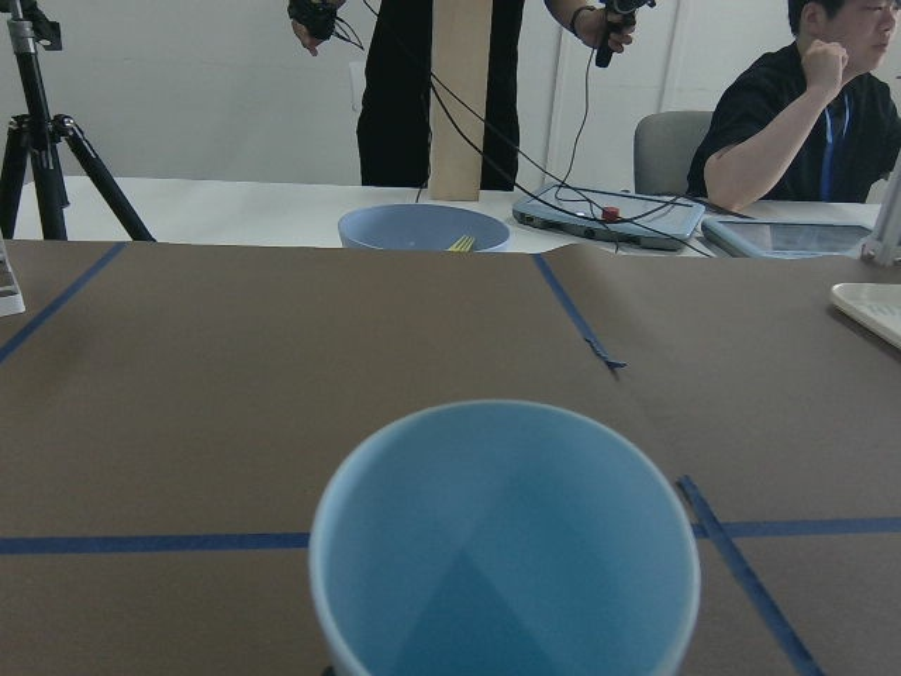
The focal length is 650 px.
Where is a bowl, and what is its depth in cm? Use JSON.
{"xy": [389, 226], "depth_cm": 80.5}
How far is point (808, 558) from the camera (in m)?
0.301
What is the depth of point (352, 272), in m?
0.585
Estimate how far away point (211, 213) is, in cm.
106.1
